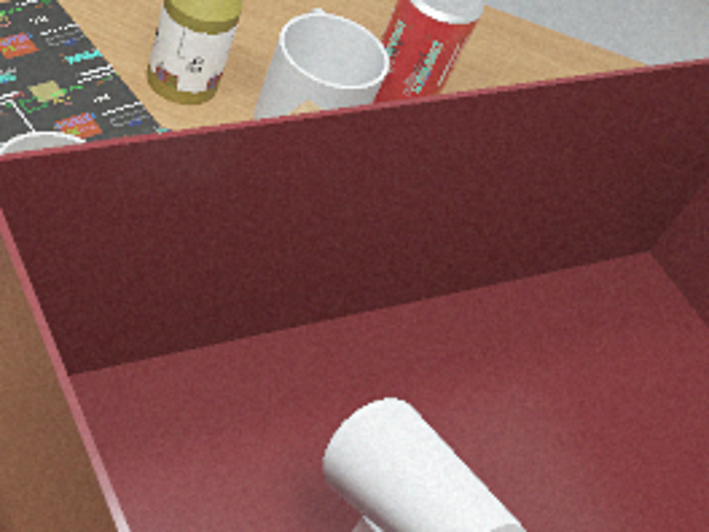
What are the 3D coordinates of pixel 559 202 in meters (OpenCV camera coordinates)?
(0.145, -0.045, 0.867)

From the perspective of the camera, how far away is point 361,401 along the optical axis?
31.82 inches

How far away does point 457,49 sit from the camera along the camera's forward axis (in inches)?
37.88

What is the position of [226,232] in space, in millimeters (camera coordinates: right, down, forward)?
(-78, -21, 696)

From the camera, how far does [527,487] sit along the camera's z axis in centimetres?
80.8

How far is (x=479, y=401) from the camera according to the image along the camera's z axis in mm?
844

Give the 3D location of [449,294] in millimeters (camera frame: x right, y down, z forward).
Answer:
(71, 22, 904)

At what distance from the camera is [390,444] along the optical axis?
64.3 centimetres

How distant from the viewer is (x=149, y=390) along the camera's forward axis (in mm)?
754

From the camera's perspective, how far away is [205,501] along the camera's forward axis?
715 millimetres

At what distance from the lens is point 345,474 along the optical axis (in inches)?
25.69

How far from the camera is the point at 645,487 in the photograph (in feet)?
2.766
